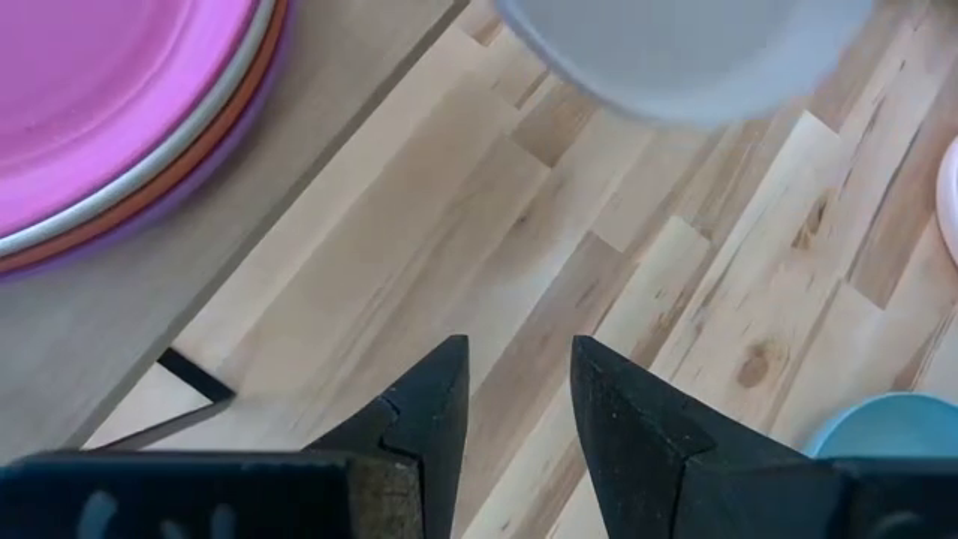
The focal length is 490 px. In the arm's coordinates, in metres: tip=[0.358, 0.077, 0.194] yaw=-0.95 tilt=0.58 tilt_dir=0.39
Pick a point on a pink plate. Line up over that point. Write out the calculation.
Pink plate: at (111, 62)
Spot straight below the gripper: (453, 371)
Error right in the image ≈ -0.112 m
Error up in the image ≈ 0.082 m
Image right, in the arm's axes = (cos(yaw), sin(yaw)) = (cos(-0.95), sin(-0.95)) = (0.582, -0.813)
Image up, in the arm's axes = (-sin(yaw), cos(yaw)) = (0.813, 0.582)
Move = error right · image right + error up · image up = -0.112 · (0.582, -0.813) + 0.082 · (0.813, 0.582) = (0.001, 0.139) m
Target = tip + move = (0.358, 0.077) + (0.001, 0.139) = (0.359, 0.216) m
Length of the move = √(0.001² + 0.139²) = 0.139 m
Lined up to begin with (within 0.02 m)? 0.139 ≥ 0.02, so no
